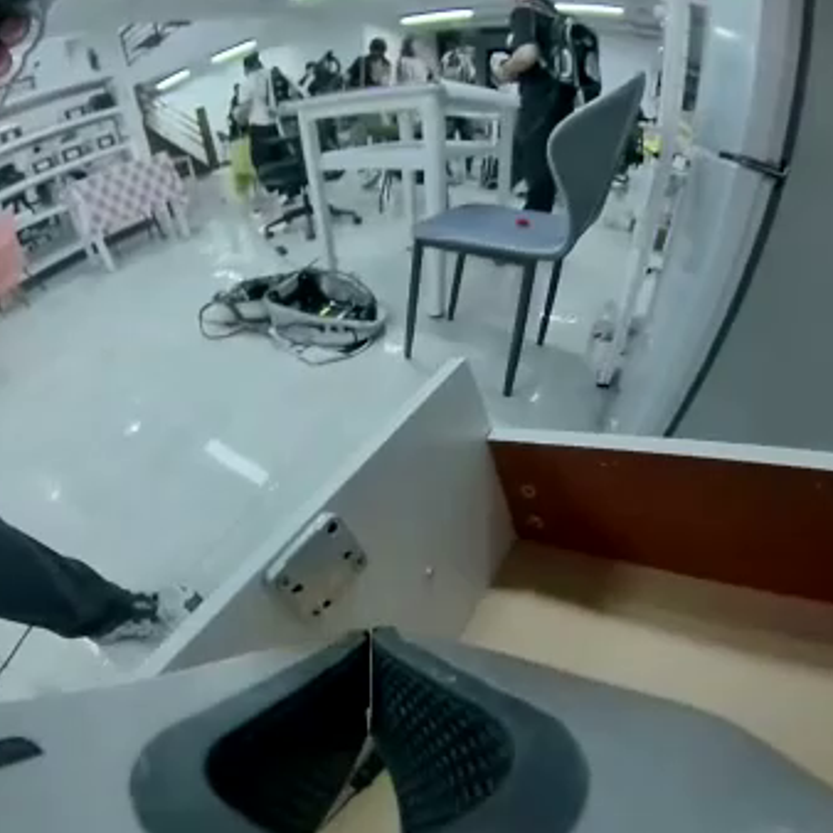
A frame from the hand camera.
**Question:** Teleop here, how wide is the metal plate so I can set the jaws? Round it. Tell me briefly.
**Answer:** Probably around 4 cm.

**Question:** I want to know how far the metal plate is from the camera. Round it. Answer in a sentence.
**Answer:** The camera is 15 cm from the metal plate.

